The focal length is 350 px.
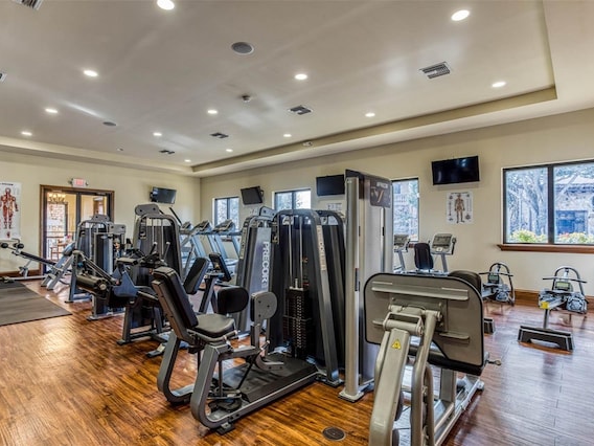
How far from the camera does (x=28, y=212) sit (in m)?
8.41

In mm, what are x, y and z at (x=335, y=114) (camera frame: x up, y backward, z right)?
(1901, -6137, 661)

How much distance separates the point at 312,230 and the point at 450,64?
2.85m

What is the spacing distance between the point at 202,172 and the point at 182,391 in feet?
29.1

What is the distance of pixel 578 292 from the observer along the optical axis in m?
5.18

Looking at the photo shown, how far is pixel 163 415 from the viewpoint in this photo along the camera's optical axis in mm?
2446

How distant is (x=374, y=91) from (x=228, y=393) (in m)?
4.40

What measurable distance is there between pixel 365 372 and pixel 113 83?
188 inches

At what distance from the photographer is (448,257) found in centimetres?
690

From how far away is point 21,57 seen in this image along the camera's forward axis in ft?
12.9

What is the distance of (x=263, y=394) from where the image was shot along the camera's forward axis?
2.59 meters

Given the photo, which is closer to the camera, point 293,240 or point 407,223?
point 293,240

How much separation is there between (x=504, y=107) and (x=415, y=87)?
161cm

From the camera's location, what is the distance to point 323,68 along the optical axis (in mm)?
4329

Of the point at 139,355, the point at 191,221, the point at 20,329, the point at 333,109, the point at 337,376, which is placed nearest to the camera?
the point at 337,376

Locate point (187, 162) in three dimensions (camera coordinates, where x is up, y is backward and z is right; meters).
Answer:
(1.80, -10.29, -3.29)

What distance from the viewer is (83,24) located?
3.33 m

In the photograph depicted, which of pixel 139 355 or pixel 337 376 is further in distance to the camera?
pixel 139 355

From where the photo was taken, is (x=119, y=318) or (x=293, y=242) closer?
(x=293, y=242)

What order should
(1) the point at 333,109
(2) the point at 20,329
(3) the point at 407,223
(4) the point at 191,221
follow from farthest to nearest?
(4) the point at 191,221 → (3) the point at 407,223 → (1) the point at 333,109 → (2) the point at 20,329

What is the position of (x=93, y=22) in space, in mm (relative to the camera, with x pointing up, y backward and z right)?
(1941, -3292, -1975)

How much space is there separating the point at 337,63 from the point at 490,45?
1.64m

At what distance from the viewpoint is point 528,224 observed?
6.15 metres
